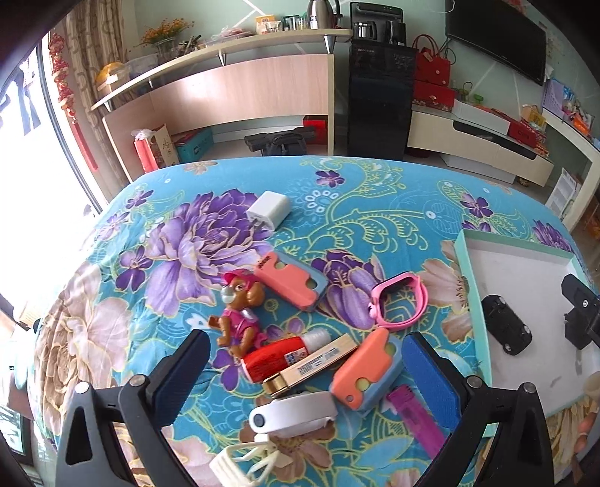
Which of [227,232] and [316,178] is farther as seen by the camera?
[316,178]

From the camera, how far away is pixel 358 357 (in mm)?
165

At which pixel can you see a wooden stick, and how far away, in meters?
[315, 365], 0.163 meters

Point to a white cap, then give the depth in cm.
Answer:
(317, 339), 17.9 cm

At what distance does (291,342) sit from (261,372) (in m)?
0.035

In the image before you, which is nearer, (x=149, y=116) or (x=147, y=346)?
(x=147, y=346)

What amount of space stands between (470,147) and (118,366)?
1647 mm

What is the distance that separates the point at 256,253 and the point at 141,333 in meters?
0.162

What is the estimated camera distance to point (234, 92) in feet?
3.428

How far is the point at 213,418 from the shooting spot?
0.148m

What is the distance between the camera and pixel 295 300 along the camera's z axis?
0.205 metres

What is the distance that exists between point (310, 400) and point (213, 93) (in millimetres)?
1556

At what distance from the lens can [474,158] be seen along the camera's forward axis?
1.024 m

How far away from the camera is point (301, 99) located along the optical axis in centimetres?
108.2

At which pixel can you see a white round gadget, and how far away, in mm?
(292,412), 120 mm

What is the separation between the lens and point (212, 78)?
3.132 ft

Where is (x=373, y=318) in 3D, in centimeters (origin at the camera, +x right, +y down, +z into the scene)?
(6.2, 4.9, 19.7)

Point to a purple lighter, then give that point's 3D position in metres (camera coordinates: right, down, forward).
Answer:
(416, 420), at (0.087, 0.122, 0.134)

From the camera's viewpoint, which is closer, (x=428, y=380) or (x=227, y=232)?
(x=428, y=380)

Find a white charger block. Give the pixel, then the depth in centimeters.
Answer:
(268,214), 26.4 centimeters

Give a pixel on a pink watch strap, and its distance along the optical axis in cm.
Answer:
(401, 300), 21.4 cm

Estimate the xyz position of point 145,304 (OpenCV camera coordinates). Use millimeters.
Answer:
(-185, 46, 219)

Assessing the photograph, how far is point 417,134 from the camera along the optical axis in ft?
3.344
